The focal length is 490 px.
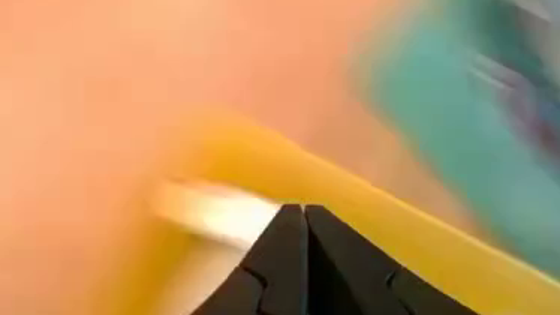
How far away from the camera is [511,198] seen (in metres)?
0.315

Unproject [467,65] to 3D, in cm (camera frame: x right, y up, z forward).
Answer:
(12.3, 6.1, 32.2)

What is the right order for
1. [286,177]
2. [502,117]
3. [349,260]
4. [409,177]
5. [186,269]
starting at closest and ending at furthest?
1. [349,260]
2. [186,269]
3. [286,177]
4. [409,177]
5. [502,117]

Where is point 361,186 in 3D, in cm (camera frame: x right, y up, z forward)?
(4.2, -1.5, 25.8)

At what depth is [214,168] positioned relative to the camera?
8.69 inches

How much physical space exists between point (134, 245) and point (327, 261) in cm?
13.5

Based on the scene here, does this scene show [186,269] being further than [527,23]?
No

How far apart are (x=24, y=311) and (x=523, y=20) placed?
0.369m

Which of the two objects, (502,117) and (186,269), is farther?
(502,117)

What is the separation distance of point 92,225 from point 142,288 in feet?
0.107

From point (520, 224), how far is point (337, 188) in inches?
5.52

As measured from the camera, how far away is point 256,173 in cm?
23.1

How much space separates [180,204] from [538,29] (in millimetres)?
310

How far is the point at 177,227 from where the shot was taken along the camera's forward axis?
0.207 metres

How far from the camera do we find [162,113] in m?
0.214

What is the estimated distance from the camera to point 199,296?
20.6cm

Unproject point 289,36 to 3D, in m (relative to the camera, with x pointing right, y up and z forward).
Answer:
(0.005, 0.064, 0.257)

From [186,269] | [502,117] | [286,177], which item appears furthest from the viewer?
[502,117]

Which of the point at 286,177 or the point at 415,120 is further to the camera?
the point at 415,120

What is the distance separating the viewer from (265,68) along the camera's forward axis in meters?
0.245

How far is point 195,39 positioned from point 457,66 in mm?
178

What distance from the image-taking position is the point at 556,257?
32.5 cm

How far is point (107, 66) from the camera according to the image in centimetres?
20.6
